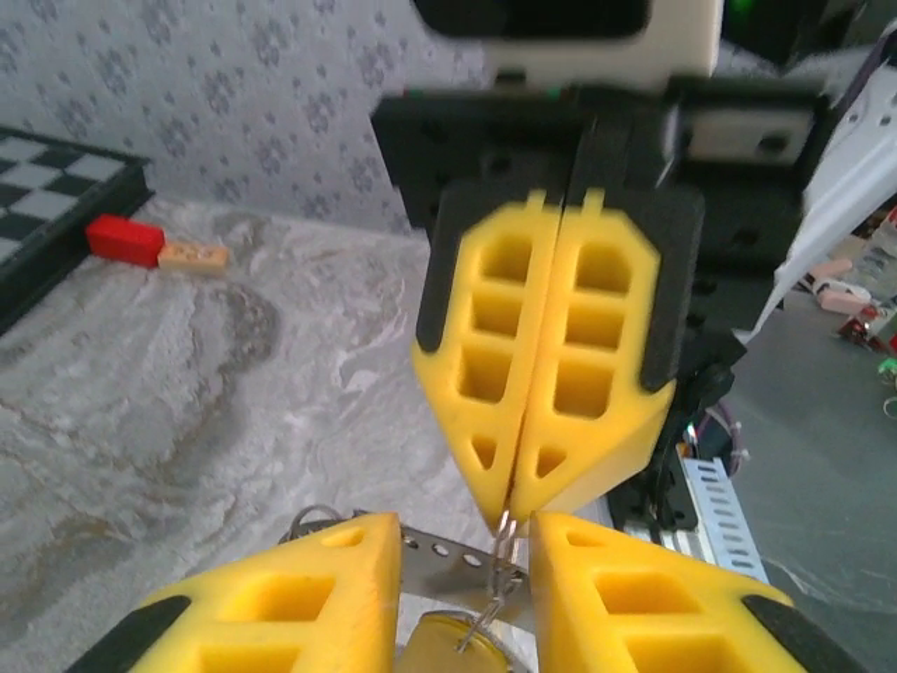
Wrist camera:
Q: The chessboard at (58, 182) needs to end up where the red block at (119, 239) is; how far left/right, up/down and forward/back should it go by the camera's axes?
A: 75 mm to the right; 59 mm down; 23 mm back.
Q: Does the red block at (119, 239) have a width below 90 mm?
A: Yes.
